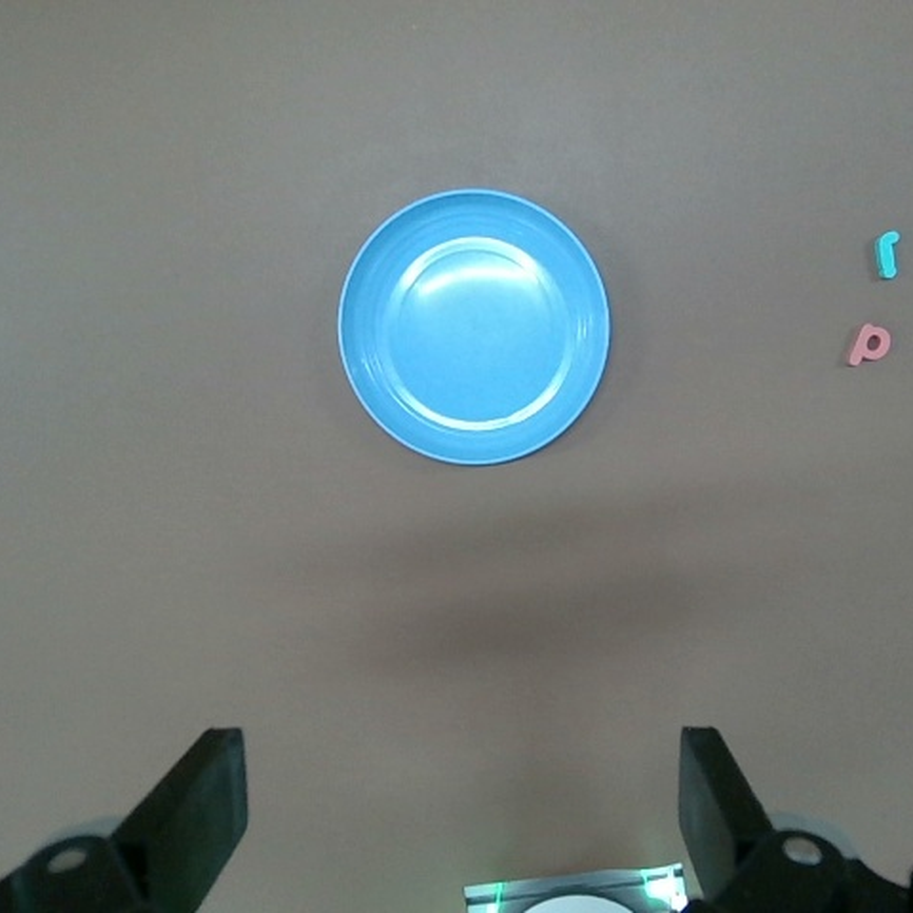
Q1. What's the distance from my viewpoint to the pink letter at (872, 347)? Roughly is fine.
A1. 22 inches.

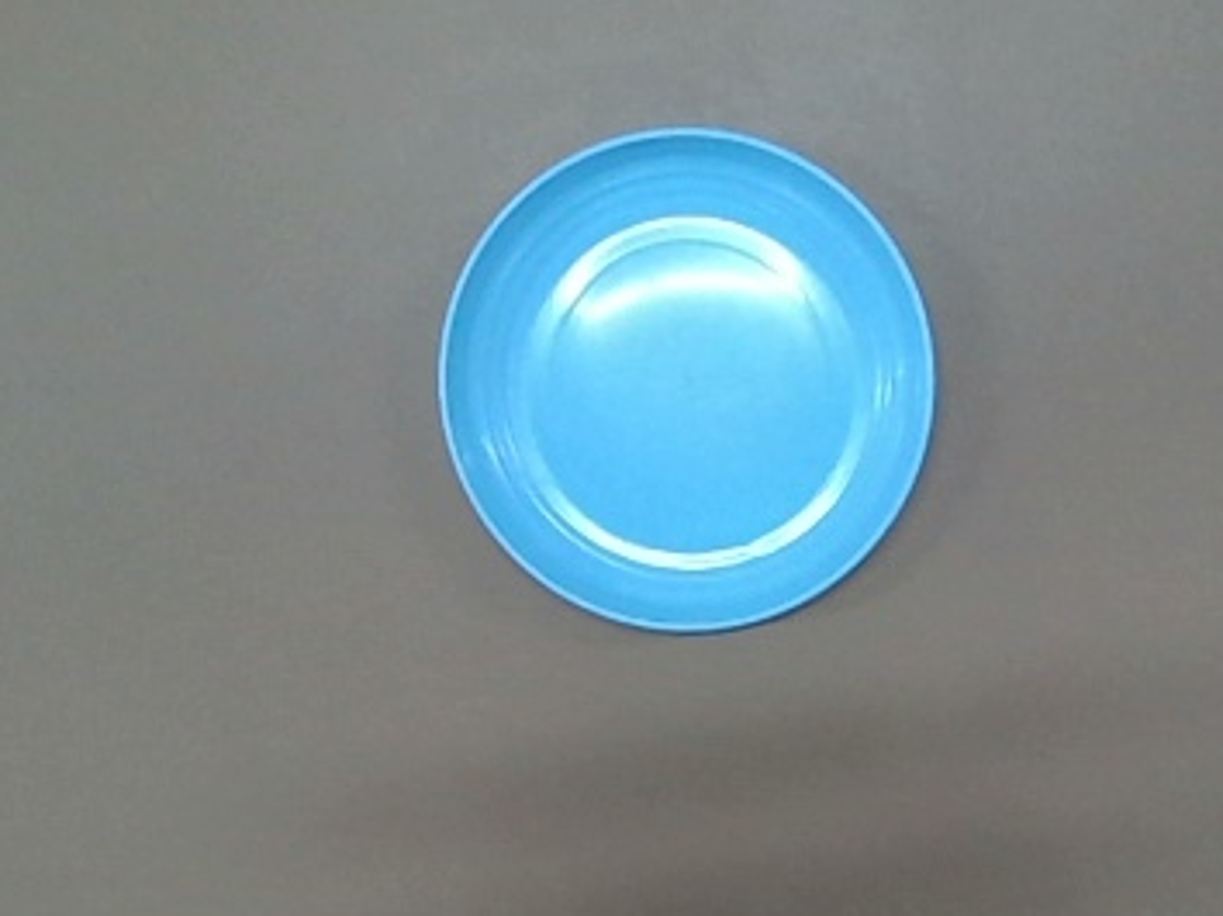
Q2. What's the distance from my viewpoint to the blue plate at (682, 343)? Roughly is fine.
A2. 22 inches.

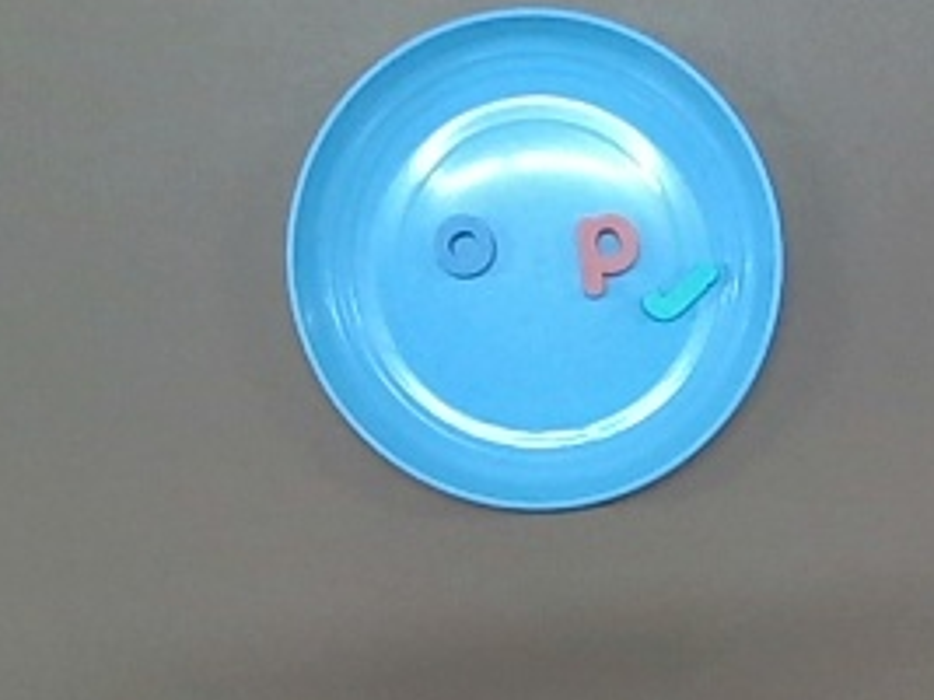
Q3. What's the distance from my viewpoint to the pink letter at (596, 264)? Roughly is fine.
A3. 22 inches.

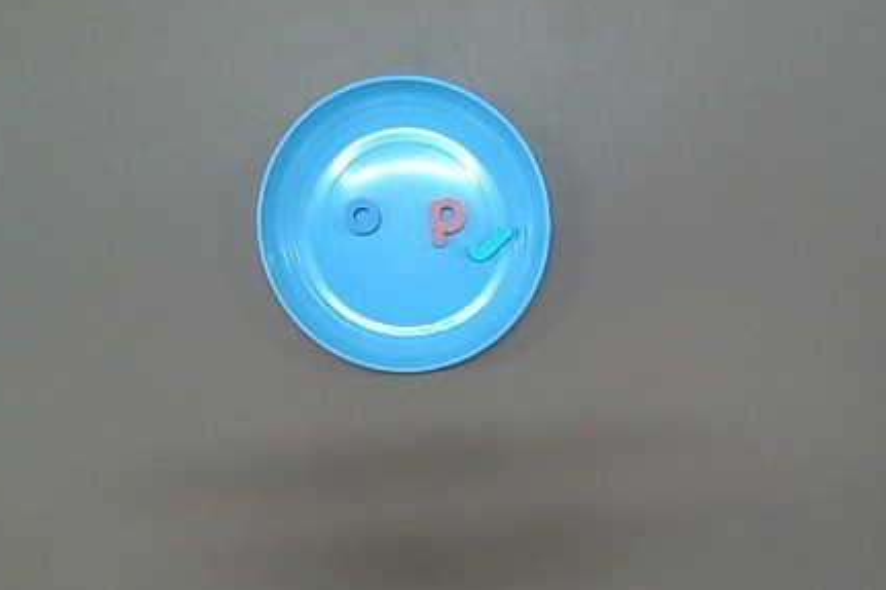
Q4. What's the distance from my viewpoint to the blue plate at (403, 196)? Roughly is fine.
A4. 22 inches.

